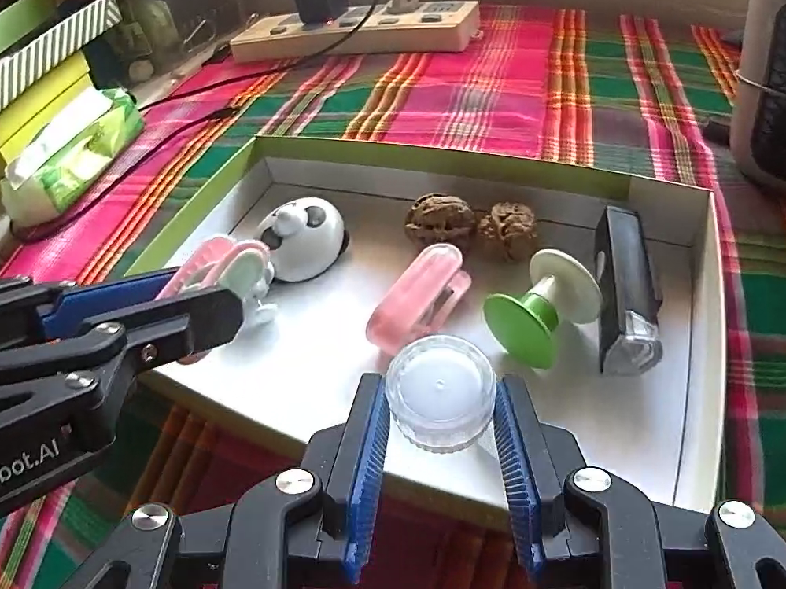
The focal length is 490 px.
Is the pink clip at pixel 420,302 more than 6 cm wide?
No.
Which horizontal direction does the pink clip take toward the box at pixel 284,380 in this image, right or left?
Left.
